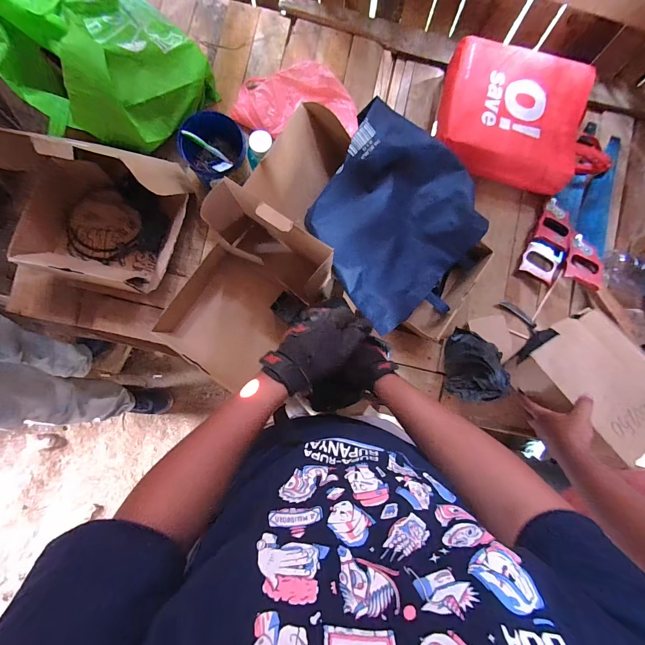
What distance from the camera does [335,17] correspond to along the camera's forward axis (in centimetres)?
87.8

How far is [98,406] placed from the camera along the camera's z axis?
3.602ft

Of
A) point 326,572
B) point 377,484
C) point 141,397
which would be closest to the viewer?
point 326,572

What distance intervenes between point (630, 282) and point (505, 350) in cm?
38.4

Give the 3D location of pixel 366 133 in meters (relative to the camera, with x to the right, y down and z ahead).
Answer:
(0.087, -0.380, 0.638)

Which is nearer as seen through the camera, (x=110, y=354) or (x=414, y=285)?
(x=414, y=285)

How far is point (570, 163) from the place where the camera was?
78.6 centimetres

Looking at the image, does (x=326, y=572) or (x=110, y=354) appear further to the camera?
(x=110, y=354)

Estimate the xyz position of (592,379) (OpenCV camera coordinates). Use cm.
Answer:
(54.2, 11.5, 63.8)

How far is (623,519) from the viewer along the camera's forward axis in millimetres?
460

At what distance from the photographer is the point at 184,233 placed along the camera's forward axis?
0.82 meters

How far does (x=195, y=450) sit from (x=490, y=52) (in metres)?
1.08

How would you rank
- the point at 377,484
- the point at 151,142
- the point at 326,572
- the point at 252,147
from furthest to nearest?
the point at 151,142 → the point at 252,147 → the point at 377,484 → the point at 326,572

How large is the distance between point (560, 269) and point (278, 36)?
1.00 m

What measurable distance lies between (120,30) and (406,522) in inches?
43.81

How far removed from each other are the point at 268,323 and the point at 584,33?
3.901 ft

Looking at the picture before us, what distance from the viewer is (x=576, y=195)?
86.9 centimetres

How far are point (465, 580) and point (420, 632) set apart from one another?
0.05 metres

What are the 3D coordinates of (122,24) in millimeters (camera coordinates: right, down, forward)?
(-469, -699, 745)

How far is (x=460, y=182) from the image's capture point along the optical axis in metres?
0.72

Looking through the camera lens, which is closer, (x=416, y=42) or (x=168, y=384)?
(x=416, y=42)

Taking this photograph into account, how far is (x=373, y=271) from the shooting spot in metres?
0.70

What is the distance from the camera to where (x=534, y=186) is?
826 mm
